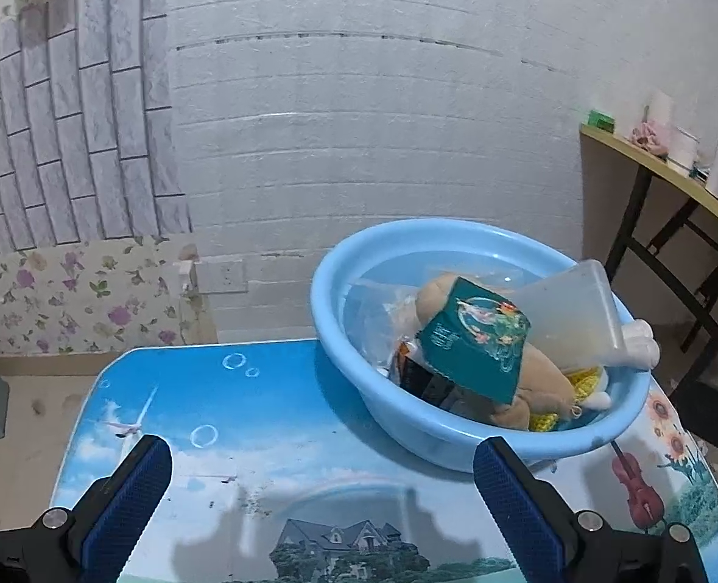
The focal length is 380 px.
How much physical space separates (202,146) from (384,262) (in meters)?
0.52

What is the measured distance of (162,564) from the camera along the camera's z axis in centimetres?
15.8

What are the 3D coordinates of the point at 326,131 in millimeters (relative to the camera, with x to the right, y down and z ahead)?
(-56, -312, 678)

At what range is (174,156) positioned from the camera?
64.4cm

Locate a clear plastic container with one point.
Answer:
(575, 315)

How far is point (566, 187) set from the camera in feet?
2.67

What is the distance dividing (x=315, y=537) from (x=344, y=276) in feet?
0.61

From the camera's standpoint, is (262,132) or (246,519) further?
(262,132)

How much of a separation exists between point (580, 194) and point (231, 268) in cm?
88.7

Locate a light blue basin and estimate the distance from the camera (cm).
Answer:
(362, 376), 18.0 cm

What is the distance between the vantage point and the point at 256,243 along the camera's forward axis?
0.79 m

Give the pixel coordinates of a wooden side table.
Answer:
(684, 199)

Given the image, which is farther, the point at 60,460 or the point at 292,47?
the point at 60,460

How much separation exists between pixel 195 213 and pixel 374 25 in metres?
0.53

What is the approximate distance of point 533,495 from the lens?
0.07 m

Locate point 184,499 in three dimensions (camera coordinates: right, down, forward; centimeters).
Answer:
(-11.4, 13.6, 19.9)

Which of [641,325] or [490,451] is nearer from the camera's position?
[490,451]

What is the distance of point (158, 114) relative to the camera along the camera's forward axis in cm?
58.6

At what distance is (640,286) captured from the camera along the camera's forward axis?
1070 mm

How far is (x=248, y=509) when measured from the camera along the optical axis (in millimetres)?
201

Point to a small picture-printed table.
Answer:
[258, 412]

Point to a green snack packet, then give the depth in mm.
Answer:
(477, 339), 173 mm
